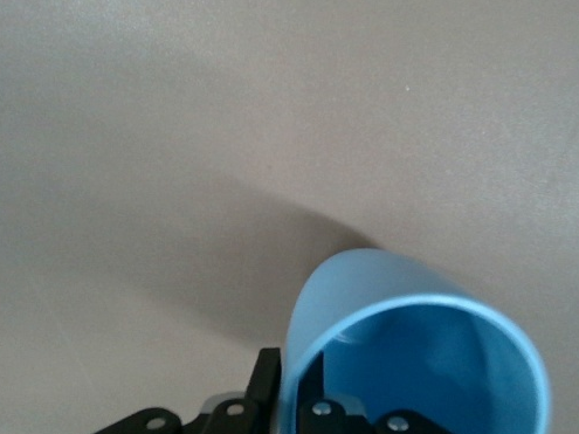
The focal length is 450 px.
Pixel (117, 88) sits 21 centimetres from the camera.
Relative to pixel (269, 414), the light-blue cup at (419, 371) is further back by 7 centimetres.
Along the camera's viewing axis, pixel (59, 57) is 21 centimetres out.
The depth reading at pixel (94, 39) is 20 centimetres.
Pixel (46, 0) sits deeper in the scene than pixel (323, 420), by 9 centimetres.
